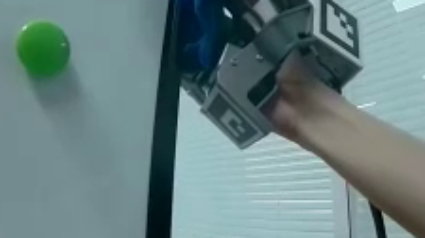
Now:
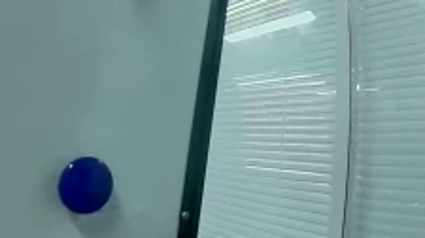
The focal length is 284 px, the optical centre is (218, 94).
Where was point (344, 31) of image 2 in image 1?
hidden
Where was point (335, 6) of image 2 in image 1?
hidden
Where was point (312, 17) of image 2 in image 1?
hidden
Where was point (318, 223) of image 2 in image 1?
out of view
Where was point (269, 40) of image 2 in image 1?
hidden
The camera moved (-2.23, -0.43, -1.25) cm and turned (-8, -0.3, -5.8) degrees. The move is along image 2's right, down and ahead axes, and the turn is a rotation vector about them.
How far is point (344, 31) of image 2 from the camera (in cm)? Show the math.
In image 1: hidden, so can't triangulate
Depth by eye ≈ 59.8 cm
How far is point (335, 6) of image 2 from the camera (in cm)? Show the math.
In image 1: hidden, so can't triangulate
Depth by eye ≈ 63.5 cm
